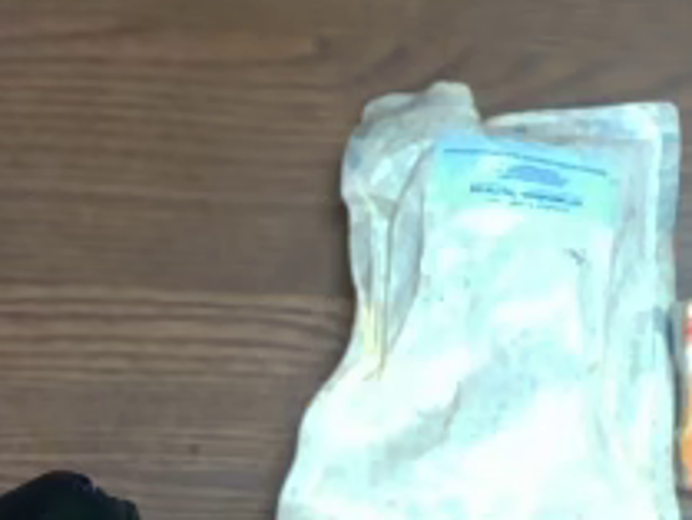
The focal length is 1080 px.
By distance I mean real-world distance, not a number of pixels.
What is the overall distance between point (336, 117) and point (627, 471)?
0.200 m

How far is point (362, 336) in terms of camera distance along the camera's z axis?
1.409 ft

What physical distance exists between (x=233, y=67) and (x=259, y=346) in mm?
127

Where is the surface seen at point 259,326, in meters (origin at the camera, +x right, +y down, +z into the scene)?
(-0.032, 0.026, 0.467)

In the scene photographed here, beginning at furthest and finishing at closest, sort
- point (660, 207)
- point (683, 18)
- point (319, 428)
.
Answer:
1. point (683, 18)
2. point (660, 207)
3. point (319, 428)

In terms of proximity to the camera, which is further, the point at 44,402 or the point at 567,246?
the point at 44,402

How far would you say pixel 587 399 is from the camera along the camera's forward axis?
0.425 m

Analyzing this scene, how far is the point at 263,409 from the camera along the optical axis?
45.6 centimetres

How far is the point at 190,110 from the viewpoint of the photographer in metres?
0.498

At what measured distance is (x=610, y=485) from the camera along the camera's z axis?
420mm

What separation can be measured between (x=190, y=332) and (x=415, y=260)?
0.098m

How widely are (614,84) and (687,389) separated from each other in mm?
154

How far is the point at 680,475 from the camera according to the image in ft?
1.372

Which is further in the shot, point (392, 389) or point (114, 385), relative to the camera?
point (114, 385)

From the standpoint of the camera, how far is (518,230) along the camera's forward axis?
0.431 m

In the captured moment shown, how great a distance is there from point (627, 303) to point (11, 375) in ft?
0.795

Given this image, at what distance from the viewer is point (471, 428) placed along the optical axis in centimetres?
42.0

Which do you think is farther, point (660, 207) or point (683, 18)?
point (683, 18)

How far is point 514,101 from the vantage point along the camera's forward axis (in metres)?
0.493

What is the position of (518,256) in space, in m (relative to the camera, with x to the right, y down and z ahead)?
(0.068, -0.001, 0.430)

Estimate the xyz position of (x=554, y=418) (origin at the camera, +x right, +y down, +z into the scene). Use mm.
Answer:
(81, 62, 420)

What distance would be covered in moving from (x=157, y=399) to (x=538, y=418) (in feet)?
0.491

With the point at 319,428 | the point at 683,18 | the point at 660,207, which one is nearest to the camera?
the point at 319,428
